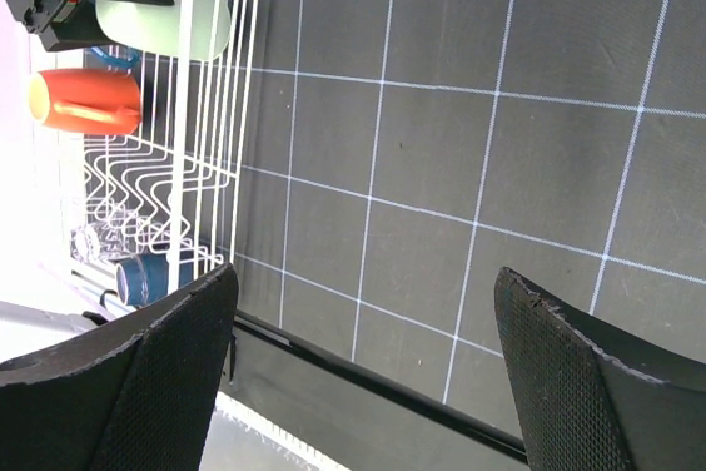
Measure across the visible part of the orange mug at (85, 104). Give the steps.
True size ≈ 7.4 cm
Edge pixels: (85, 69), (85, 132)
Apparent size = 132 − 69 = 63 px
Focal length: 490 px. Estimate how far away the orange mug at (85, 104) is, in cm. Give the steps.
Distance from the camera = focal length × true size / apparent size = 490 × 7.4 / 63 = 57.6 cm
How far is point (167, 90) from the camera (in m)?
0.619
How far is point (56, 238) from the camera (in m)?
0.810
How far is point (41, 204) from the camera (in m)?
0.778
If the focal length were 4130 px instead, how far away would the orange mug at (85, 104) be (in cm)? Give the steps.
Distance from the camera = focal length × true size / apparent size = 4130 × 7.4 / 63 = 485.1 cm
